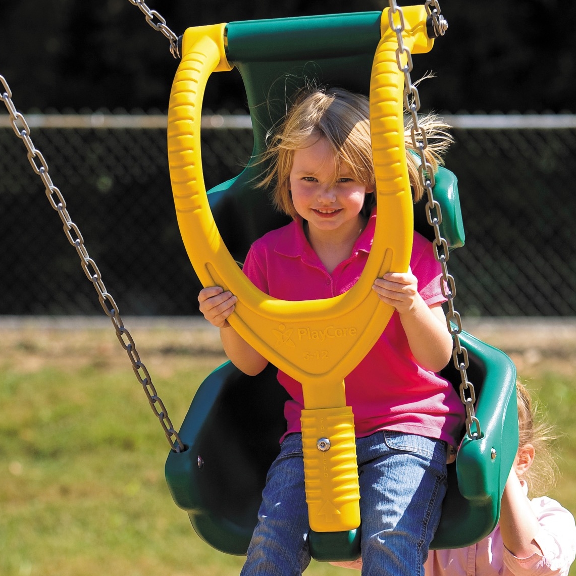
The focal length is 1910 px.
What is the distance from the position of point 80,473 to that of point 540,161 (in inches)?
209

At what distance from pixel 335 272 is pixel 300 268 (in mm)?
127

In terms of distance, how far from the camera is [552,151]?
14.0 metres

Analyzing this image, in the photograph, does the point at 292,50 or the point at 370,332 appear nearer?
the point at 370,332

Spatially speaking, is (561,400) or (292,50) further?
(561,400)

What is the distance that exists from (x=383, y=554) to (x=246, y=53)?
150 centimetres

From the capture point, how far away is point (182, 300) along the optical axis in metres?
15.4

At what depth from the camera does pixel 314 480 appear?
4.36 meters

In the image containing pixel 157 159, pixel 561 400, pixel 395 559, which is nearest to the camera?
pixel 395 559

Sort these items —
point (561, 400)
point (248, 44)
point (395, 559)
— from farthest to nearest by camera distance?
point (561, 400), point (248, 44), point (395, 559)

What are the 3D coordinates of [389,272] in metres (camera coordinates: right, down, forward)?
(0.23, -0.03, 4.24)

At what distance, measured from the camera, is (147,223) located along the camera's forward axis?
15.2 meters

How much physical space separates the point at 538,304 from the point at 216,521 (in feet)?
32.5

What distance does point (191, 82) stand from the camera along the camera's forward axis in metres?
4.49

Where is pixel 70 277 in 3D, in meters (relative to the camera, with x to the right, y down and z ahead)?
(-1.79, -0.09, 15.69)

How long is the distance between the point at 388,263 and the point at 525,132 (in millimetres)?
10349

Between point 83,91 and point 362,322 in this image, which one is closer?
point 362,322

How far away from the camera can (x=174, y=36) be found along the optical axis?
4975mm

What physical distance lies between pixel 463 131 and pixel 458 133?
0.04 m

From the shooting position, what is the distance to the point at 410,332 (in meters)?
4.47

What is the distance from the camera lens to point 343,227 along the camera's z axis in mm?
4907

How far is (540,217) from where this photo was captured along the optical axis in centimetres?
1463

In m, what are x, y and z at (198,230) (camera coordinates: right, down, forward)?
(-0.21, -0.13, 4.42)
